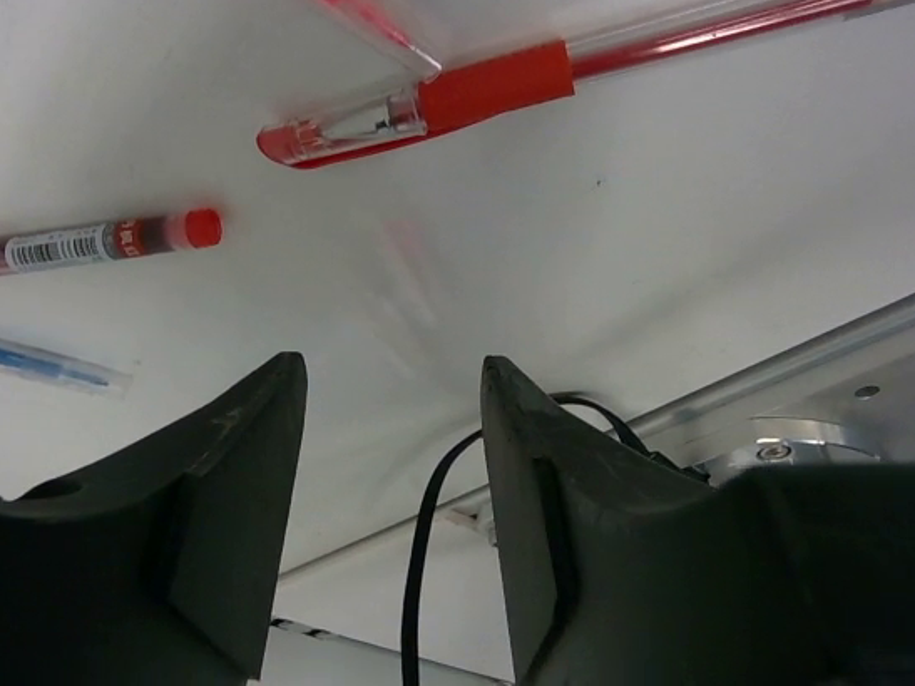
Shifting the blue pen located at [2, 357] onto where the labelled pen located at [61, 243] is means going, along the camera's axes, 4.5 centimeters right, 3.4 centimeters up and 4.6 centimeters back.
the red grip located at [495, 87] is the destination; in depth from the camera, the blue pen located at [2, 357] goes closer
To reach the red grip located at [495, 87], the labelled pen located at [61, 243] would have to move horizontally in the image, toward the right.
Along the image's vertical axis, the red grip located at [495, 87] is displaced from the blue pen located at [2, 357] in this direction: up.
